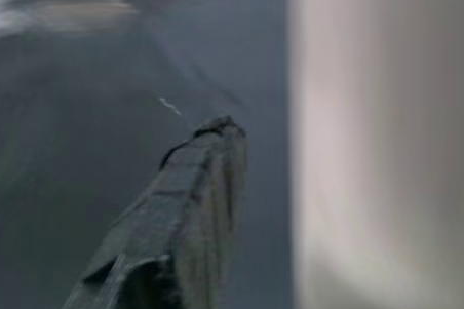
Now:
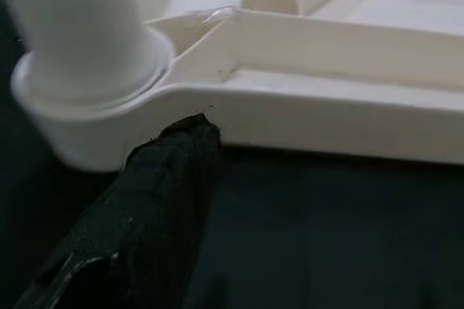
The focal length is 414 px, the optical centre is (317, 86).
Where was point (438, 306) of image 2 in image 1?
out of view
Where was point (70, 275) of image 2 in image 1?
on the gripper
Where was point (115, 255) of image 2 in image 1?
on the gripper
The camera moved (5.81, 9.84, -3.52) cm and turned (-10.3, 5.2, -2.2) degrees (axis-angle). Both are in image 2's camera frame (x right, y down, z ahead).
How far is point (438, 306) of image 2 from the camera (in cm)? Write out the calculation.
Match in image 1: out of view, so can't triangulate
Estimated depth ≈ 12.4 cm
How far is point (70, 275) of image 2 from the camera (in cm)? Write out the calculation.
Match in image 1: it moves with the camera, so can't triangulate
Estimated depth ≈ 5.3 cm
